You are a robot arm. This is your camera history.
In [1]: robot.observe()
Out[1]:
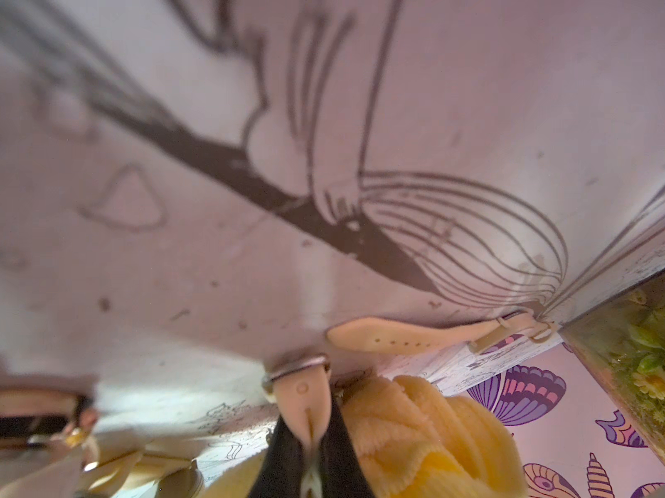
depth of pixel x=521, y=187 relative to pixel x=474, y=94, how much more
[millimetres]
Something like 22 millimetres.

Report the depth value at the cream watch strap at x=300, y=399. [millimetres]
About 78 millimetres from the camera.

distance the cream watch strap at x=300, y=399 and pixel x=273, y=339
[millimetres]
Approximately 23 millimetres.

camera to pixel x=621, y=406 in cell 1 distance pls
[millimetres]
Estimated at 294 millimetres.

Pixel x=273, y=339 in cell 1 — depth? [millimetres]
66 millimetres or so.

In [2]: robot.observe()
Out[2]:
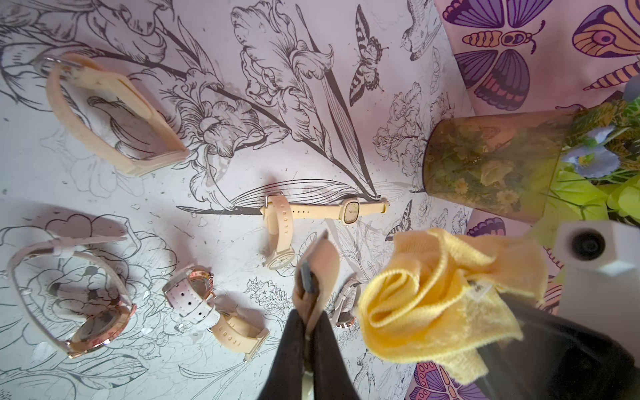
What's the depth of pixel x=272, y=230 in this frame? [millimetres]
Pixel x=272, y=230 sits about 234 millimetres away.

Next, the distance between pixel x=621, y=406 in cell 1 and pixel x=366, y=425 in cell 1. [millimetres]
About 345 millimetres.

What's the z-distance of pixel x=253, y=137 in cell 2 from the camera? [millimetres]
205 millimetres from the camera.

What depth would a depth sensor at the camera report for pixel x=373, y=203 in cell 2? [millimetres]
341 millimetres.

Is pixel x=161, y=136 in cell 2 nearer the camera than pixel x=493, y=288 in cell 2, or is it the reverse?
That would be pixel x=493, y=288 in cell 2.

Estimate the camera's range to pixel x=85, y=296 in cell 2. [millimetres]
Around 155 millimetres.

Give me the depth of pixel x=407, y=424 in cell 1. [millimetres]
That's 95 millimetres.

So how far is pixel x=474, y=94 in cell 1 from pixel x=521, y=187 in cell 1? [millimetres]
Around 30 millimetres.

